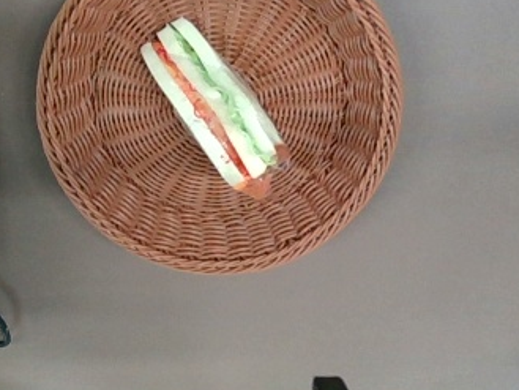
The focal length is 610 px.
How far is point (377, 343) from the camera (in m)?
0.652
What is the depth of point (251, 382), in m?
0.674
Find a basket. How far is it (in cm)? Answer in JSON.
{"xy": [280, 7], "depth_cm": 49.9}
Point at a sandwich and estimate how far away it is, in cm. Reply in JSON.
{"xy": [220, 109], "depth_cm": 44.9}
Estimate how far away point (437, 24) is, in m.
0.520
